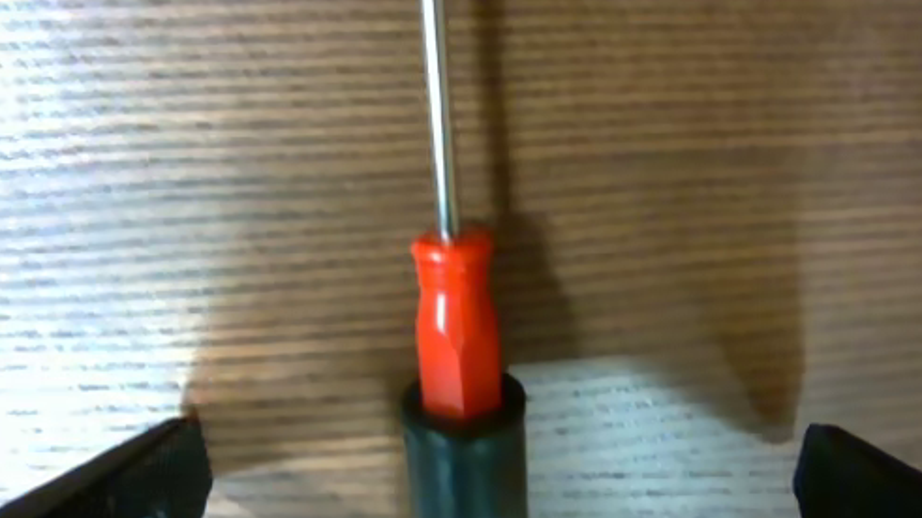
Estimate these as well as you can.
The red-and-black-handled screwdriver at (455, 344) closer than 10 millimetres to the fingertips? No
